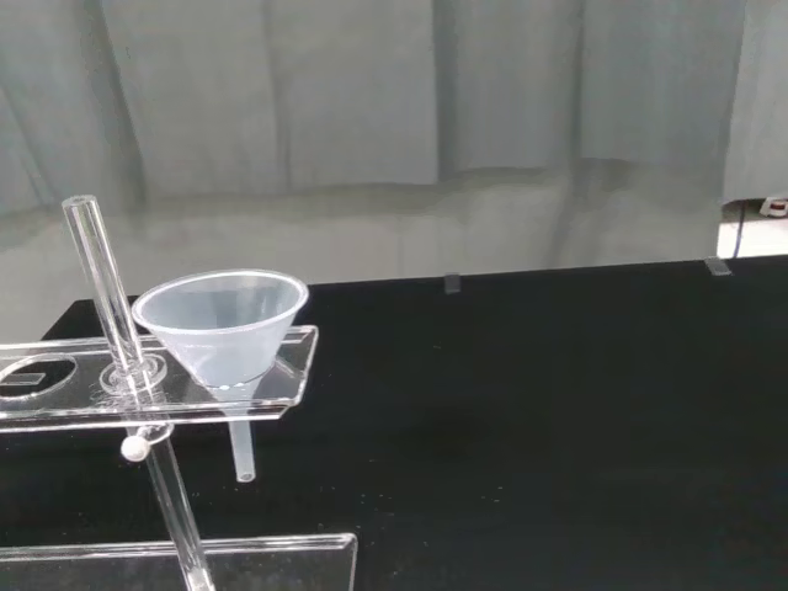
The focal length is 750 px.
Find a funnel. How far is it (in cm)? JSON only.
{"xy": [203, 335], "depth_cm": 36.4}
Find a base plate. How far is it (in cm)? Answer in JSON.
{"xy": [293, 563], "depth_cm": 52.2}
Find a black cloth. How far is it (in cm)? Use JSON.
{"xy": [546, 430], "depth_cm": 62.8}
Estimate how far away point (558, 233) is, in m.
1.262
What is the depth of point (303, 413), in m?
0.680
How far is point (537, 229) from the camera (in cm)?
125.6
